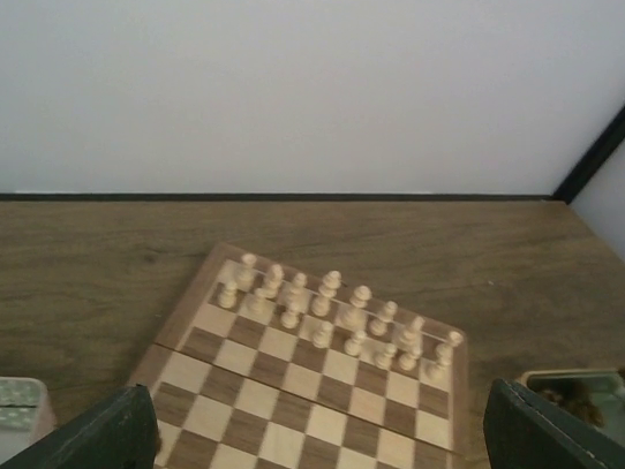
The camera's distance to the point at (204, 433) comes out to thirty-four centimetres.
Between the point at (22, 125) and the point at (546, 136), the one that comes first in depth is the point at (22, 125).
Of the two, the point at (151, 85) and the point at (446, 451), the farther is the point at (151, 85).
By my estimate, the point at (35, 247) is forty-five centimetres from the camera.
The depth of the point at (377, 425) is thirty-eight centimetres.
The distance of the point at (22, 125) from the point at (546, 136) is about seventy-five centimetres.
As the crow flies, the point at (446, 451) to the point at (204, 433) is twenty centimetres.
